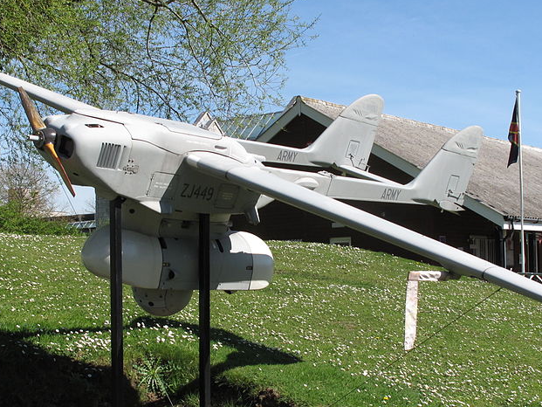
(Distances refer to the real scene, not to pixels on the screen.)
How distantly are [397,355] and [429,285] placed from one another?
805 centimetres

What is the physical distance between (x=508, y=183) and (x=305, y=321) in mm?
19595

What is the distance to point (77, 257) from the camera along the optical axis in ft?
59.2

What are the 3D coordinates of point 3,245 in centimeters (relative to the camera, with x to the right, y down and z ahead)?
(-675, 107, 1761)

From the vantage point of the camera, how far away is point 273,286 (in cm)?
1775

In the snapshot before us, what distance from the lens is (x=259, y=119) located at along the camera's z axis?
29399 millimetres

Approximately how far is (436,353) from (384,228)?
24.3 ft

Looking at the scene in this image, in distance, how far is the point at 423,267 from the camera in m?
22.9

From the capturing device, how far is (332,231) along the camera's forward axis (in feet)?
101

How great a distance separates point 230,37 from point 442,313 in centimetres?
1243

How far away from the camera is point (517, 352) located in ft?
47.6

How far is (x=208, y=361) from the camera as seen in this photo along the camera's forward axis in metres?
8.99

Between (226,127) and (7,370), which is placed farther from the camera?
(226,127)

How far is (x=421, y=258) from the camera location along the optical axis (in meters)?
28.8

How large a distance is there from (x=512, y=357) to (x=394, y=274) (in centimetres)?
775

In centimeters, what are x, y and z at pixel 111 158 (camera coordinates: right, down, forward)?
(-179, -50, 791)

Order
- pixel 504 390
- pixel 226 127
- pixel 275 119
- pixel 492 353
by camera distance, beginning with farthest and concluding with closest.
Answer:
pixel 275 119 > pixel 226 127 > pixel 492 353 > pixel 504 390

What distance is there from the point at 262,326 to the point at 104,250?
5730mm

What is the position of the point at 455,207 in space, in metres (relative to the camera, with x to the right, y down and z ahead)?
(3.41, 0.08, 13.22)

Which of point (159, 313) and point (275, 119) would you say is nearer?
point (159, 313)

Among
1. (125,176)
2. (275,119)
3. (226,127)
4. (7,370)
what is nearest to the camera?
(125,176)

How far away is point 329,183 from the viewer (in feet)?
35.6

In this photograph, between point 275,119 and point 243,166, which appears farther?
point 275,119
